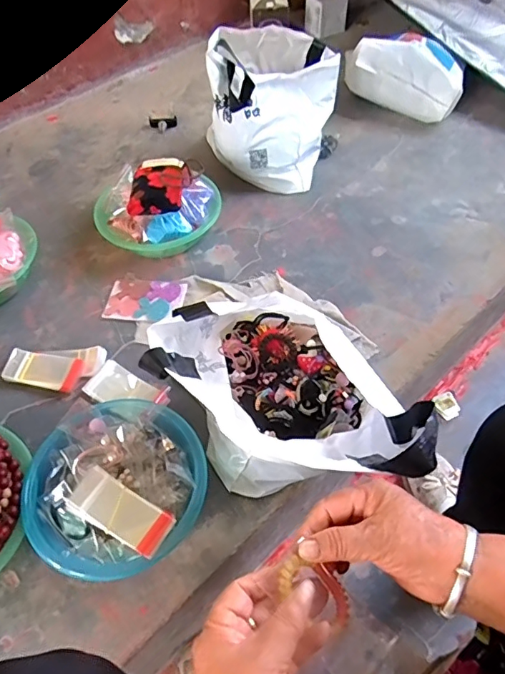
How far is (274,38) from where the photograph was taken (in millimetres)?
1088

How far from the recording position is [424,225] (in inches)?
40.22

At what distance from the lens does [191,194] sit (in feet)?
3.016

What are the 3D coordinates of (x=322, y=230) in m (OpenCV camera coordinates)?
(0.145, -0.218, 1.005)

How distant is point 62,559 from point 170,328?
0.300 metres

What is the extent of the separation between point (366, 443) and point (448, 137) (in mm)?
950

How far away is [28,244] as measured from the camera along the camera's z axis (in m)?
0.922

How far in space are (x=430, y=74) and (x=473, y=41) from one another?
25.3cm

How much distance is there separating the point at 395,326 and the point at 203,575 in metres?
0.500

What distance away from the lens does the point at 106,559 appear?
59.7cm

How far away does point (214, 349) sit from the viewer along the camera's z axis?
69.1 cm

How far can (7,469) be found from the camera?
0.629m

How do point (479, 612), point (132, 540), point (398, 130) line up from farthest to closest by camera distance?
point (398, 130), point (132, 540), point (479, 612)

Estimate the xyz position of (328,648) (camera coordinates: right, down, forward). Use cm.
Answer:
(5.2, 21.4, 33.6)

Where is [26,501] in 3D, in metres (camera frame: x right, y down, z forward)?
(-0.277, 0.202, 0.599)

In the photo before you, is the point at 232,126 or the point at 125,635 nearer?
the point at 125,635

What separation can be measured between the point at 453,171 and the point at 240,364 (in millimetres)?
767

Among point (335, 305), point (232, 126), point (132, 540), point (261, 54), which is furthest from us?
point (261, 54)

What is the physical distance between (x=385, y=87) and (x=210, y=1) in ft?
2.370

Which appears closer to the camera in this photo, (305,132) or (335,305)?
(335,305)

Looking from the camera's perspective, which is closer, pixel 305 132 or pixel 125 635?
pixel 125 635

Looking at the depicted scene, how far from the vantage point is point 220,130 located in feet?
3.374

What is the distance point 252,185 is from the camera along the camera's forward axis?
111.4 cm
